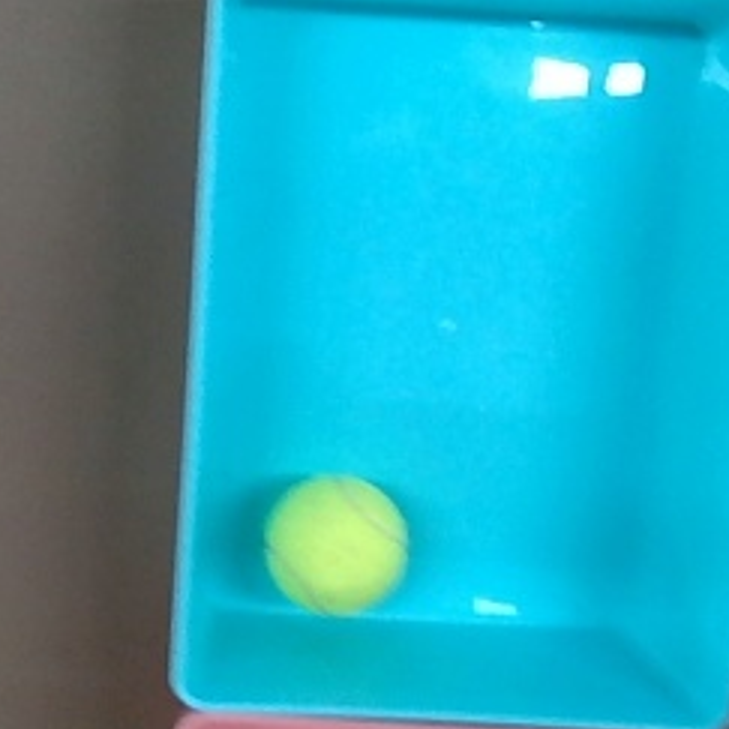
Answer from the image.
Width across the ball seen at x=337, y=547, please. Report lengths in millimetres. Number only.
68
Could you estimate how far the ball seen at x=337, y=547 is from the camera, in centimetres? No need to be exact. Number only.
52
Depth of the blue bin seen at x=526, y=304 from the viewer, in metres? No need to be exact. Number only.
0.56
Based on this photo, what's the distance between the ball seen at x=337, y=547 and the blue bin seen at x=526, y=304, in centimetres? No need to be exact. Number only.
15
